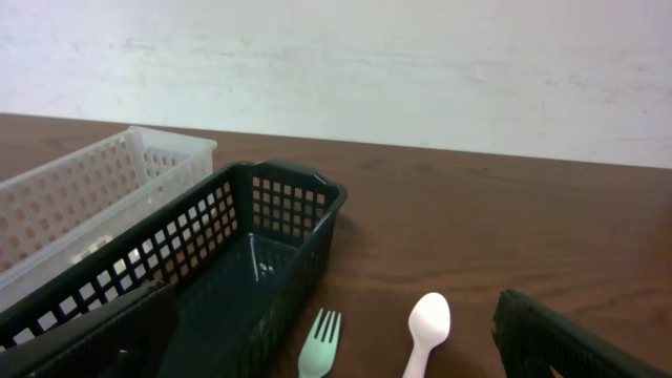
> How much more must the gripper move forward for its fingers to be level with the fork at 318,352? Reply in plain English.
Depth-wise, along the approach, the fork at 318,352 lies in front of the fingers by 11.5 cm.
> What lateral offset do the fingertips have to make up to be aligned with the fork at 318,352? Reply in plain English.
To line the gripper up with the fork at 318,352, it needs to move 1.2 cm to the left.
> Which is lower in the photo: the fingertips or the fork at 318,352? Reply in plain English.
In the photo, the fork at 318,352 appears lower than the fingertips.
